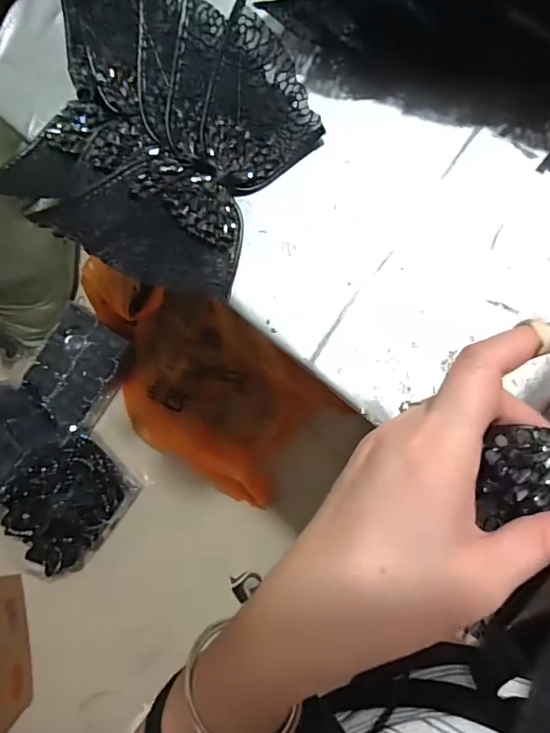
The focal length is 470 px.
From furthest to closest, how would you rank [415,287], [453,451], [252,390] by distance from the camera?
[252,390] > [415,287] > [453,451]

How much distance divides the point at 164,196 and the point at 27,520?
0.986 meters

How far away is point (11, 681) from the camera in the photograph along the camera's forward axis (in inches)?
40.74

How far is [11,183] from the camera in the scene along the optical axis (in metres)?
0.379

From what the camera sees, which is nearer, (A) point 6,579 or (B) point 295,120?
(B) point 295,120

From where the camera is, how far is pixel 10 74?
16.05 inches

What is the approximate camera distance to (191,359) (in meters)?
0.987

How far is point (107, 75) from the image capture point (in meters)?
0.367

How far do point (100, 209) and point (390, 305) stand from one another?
211 millimetres

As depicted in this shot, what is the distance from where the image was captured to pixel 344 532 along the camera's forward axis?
174 mm

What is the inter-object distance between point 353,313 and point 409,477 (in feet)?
0.606

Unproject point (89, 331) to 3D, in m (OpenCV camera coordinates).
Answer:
(-0.420, -0.080, 1.085)

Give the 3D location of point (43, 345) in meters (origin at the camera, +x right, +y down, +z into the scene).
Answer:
(-0.535, -0.049, 1.113)

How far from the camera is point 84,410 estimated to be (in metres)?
1.076

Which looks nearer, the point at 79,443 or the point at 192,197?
the point at 192,197

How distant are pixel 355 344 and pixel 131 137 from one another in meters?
0.236

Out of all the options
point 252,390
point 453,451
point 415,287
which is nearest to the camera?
point 453,451

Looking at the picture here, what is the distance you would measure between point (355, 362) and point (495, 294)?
0.351ft

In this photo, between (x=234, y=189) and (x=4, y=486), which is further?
(x=4, y=486)

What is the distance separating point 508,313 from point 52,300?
1065 millimetres

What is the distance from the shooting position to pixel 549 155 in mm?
321

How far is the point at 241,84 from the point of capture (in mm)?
340

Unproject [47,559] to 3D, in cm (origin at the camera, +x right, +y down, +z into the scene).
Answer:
(-49.1, 41.9, 104.2)
